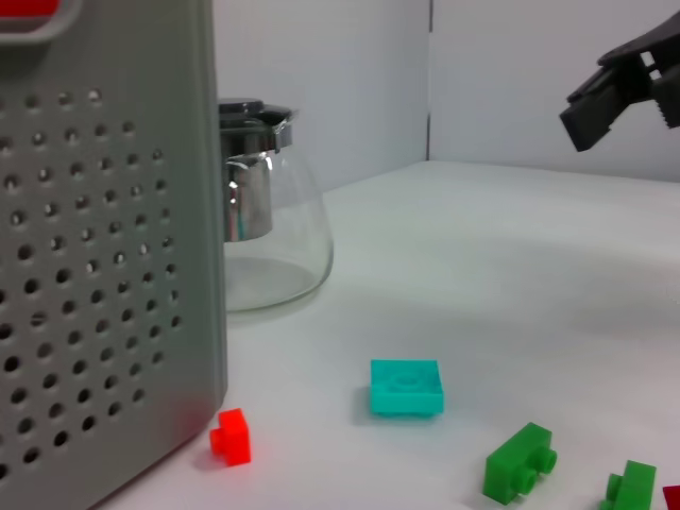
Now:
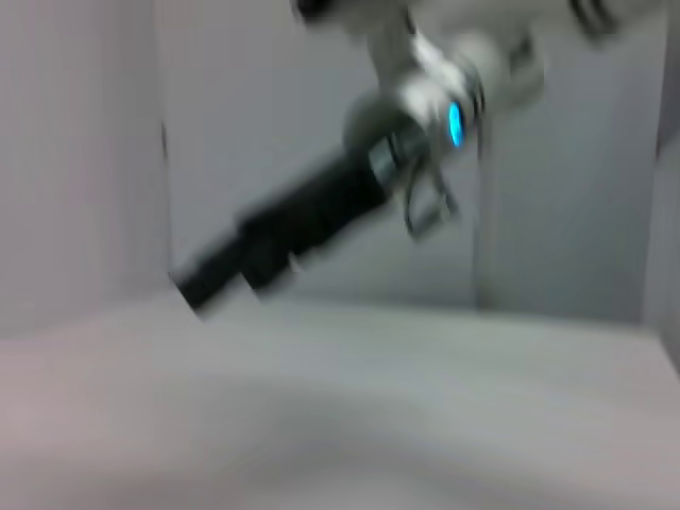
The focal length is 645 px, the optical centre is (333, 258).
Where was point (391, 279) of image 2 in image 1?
[677, 154]
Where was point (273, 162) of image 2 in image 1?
[548, 23]
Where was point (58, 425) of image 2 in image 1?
[376, 271]
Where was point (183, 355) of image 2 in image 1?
[464, 220]
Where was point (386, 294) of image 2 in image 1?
[669, 170]
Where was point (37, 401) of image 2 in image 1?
[348, 250]
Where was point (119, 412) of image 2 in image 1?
[425, 265]
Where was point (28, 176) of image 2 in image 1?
[318, 46]
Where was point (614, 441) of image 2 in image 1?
out of view
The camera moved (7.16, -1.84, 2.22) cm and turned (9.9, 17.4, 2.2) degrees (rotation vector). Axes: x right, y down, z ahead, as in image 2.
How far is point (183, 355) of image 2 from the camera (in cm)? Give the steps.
Match in image 1: (464, 220)
Lens distortion: small
With the camera's turn undone = (464, 220) rotated by (-9.9, -17.4, -2.2) degrees = (266, 331)
Shift in x = 266 − 183 = 83 px
Pixels from centre = 266 − 333 = -67 px
Depth = (focal length × move right − pixels from centre × move ahead) / shift = (645 × 7.16 − (-67) × 2.22) / 83 = (4618.2 − (-148.74)) / 83 = 4766.94 / 83 = 57.4 cm
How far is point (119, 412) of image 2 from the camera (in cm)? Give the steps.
Match in image 1: (425, 265)
Lens distortion: small
With the camera's turn undone = (425, 265) rotated by (-9.9, -17.4, -2.2) degrees = (229, 379)
Shift in x = 229 − 119 = 110 px
Pixels from centre = 229 − 333 = -104 px
Depth = (focal length × move right − pixels from centre × move ahead) / shift = (645 × 7.16 − (-104) × 2.22) / 110 = (4618.2 − (-230.88)) / 110 = 4849.08 / 110 = 44.1 cm
